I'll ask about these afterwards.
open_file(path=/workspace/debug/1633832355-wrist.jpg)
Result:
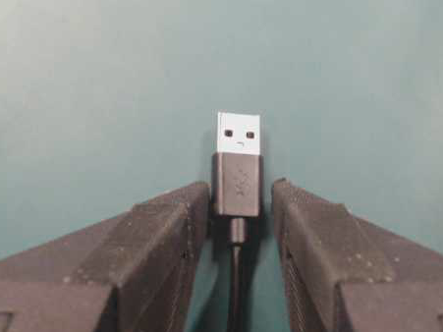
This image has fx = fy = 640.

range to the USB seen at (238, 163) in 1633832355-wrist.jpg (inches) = 6.4
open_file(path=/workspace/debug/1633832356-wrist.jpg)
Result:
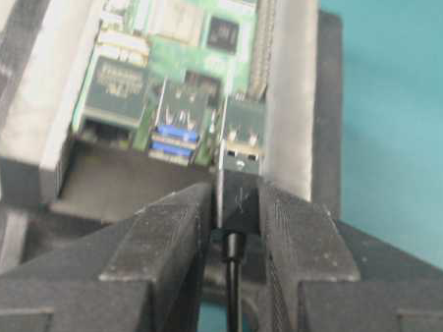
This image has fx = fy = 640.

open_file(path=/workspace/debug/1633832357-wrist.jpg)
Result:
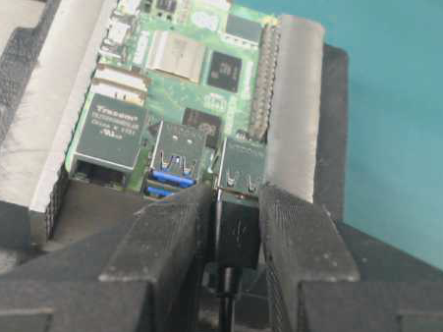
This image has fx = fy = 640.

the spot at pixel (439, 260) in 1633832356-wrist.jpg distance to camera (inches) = 10.1
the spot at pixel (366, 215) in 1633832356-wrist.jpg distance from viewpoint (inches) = 10.2
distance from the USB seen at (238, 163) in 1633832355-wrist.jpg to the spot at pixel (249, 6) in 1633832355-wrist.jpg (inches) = 1.6
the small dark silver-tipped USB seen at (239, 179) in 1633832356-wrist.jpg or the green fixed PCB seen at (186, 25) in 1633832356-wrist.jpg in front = small dark silver-tipped USB
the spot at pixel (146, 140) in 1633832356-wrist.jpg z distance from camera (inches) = 7.2
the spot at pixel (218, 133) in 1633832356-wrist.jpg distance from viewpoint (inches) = 7.2
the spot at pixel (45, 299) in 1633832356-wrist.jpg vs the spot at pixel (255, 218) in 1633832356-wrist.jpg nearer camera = spot at pixel (45, 299) in 1633832356-wrist.jpg
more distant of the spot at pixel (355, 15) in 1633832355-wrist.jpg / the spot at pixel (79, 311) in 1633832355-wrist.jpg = spot at pixel (355, 15) in 1633832355-wrist.jpg
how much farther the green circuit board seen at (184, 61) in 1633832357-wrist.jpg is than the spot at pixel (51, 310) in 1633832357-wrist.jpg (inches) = 4.9
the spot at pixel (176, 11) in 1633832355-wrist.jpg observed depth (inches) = 6.4
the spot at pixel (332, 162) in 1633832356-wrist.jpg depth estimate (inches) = 8.2
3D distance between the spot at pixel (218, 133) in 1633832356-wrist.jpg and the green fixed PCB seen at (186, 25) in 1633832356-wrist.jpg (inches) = 1.9
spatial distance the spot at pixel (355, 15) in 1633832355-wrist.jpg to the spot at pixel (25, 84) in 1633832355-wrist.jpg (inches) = 3.3
